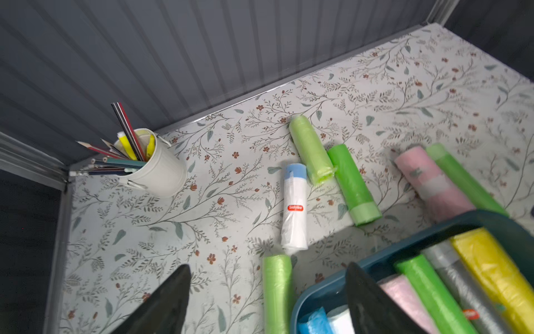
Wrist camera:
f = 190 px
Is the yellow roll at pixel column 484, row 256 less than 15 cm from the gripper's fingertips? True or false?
False.

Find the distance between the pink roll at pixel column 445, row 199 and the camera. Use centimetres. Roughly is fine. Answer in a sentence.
The distance from the camera to the pink roll at pixel column 445, row 199 comes out to 31 cm.

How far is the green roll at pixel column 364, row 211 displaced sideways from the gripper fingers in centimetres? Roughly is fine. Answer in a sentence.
For the fingers to line up with the green roll at pixel column 364, row 211, the hand should shift 17 cm to the right.

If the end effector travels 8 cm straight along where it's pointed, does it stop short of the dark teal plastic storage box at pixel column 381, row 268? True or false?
True.

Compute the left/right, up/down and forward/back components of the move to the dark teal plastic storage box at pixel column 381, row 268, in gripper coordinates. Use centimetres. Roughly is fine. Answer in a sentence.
The gripper should go 19 cm to the right, 19 cm down and 14 cm forward.

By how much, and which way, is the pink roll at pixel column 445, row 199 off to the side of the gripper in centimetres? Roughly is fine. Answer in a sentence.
The horizontal offset in the image from the tool tip to the pink roll at pixel column 445, row 199 is 30 cm to the right.

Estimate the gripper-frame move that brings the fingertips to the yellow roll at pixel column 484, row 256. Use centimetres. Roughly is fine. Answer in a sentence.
Move 31 cm to the right, 14 cm down and 12 cm forward.

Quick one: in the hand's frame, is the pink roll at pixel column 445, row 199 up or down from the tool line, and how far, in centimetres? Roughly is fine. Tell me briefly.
You'd move 10 cm down.

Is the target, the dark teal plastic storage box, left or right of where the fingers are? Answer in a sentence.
To bring the tool in line with the dark teal plastic storage box, nudge it right.

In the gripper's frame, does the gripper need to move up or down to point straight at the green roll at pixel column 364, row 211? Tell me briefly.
Move the gripper down.

